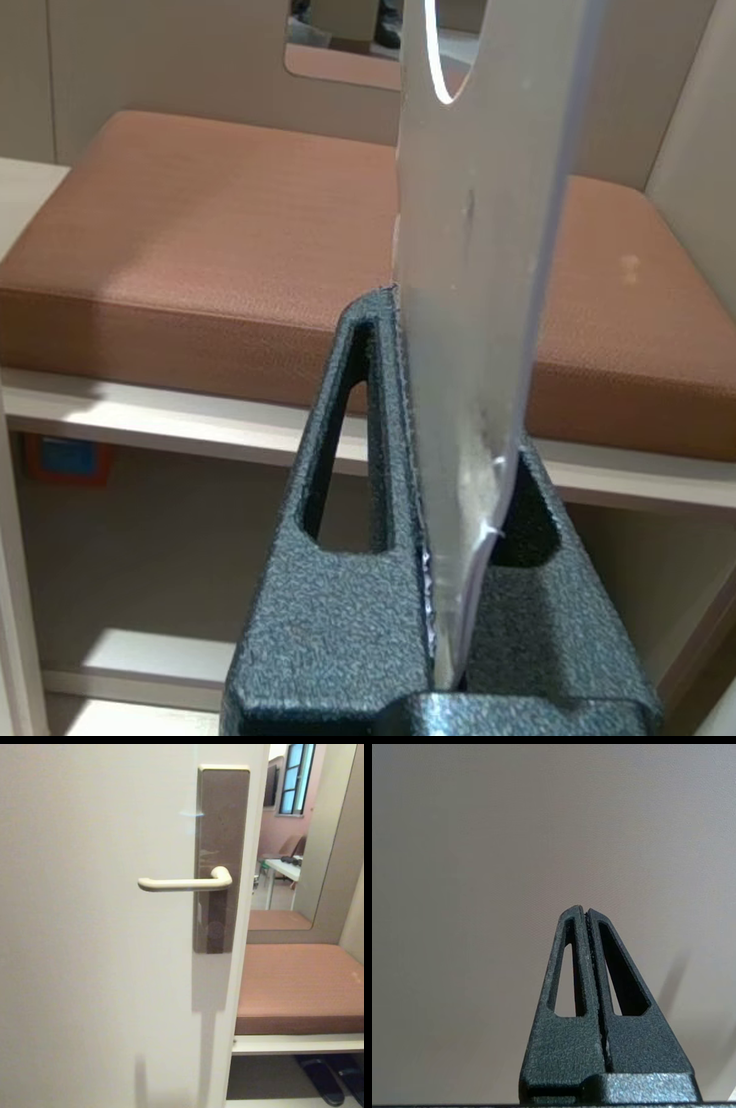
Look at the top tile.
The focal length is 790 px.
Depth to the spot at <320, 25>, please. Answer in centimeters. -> Roughly 93.7 centimeters from the viewpoint.
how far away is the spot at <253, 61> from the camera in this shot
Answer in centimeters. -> It's about 95.7 centimeters away.
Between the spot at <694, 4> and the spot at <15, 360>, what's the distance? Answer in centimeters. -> Approximately 84.0 centimeters.
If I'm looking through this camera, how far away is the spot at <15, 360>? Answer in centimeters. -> Estimated at 67.7 centimeters.
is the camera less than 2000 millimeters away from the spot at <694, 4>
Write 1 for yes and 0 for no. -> 1
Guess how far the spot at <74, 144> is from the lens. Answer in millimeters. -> The spot at <74, 144> sits about 1015 millimeters away.
